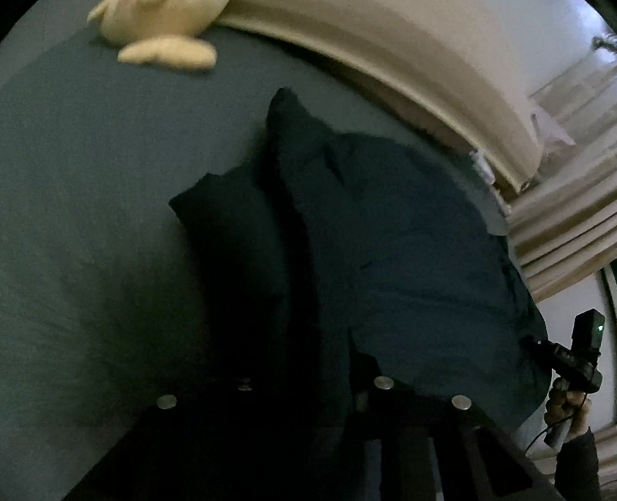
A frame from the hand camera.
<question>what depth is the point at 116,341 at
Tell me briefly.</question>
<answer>Roughly 92 millimeters.</answer>
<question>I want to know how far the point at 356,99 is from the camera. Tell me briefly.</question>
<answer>Roughly 404 millimeters from the viewpoint.</answer>
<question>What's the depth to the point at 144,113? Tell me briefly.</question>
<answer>Looks like 151 millimeters.</answer>
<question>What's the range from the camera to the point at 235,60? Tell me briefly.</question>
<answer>About 258 millimeters.</answer>
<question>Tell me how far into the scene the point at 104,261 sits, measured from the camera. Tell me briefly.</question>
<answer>It's roughly 103 millimeters from the lens.</answer>
